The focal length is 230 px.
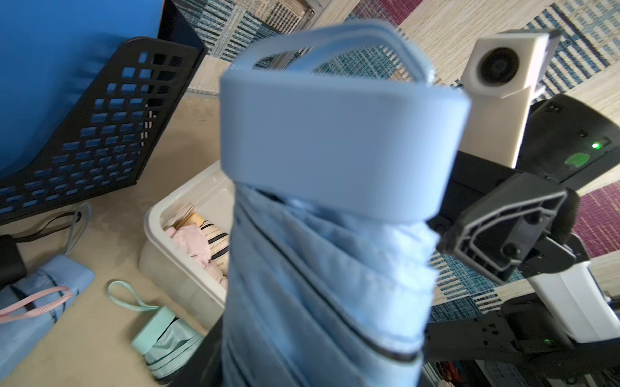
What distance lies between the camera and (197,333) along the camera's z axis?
1.096 feet

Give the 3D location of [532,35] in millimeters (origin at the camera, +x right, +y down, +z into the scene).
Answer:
(127, -85, 132)

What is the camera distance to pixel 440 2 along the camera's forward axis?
0.547 m

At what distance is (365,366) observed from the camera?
0.165 ft

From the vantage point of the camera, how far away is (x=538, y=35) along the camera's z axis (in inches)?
5.12

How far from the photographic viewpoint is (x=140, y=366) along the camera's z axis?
0.295m

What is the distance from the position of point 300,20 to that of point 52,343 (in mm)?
836

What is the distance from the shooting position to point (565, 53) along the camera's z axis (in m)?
0.470

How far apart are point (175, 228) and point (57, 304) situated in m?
0.152

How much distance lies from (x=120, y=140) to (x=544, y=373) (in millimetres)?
686

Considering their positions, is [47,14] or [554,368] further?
[554,368]

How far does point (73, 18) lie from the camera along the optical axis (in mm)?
197

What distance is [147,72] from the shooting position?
0.806 feet

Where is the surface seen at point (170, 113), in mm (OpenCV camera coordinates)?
(-198, -106, 310)

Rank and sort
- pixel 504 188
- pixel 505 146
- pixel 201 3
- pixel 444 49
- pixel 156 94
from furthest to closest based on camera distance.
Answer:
1. pixel 444 49
2. pixel 201 3
3. pixel 156 94
4. pixel 505 146
5. pixel 504 188

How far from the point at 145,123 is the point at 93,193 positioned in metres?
0.144

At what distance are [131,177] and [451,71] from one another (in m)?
0.732

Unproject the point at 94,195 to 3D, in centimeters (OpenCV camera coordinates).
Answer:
(-33.7, 0.3, 34.2)

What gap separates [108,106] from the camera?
23.6 centimetres

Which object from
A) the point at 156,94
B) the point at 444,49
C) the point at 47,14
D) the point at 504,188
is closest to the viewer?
the point at 504,188

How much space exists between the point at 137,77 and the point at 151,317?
12.00 inches

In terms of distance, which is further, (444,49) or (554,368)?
(444,49)
